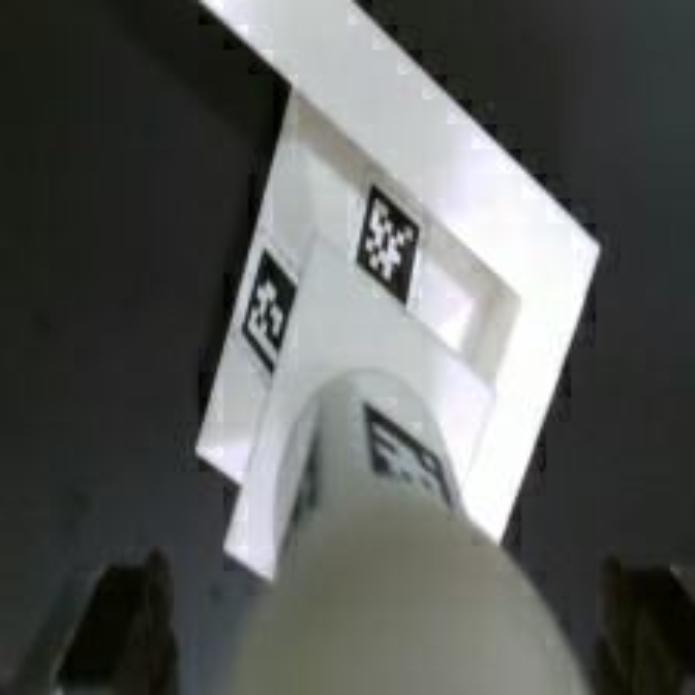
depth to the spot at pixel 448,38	18.3 cm
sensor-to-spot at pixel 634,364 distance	20.9 cm
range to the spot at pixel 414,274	18.0 cm
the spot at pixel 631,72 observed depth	19.0 cm
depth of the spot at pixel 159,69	17.7 cm
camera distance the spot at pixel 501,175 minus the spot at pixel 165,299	-2.6 cm
